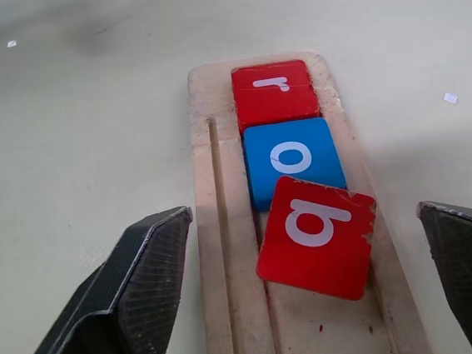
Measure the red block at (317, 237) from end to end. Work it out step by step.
Real span: about 3.0 cm
Endpoints: (266, 225), (370, 250)
Span in pixels = sqrt((370 - 266)^2 + (250 - 225)^2) = 107 px
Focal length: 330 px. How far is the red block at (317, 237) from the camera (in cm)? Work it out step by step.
Distance = focal length * real span / span in pixels = 330 * 3.0 / 107 = 9.3 cm
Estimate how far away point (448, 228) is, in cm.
8.6
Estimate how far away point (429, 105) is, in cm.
13.8
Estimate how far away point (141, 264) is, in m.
0.067
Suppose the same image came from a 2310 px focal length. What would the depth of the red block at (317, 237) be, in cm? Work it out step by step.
Distance = focal length * real span / span in pixels = 2310 * 3.0 / 107 = 64.8 cm
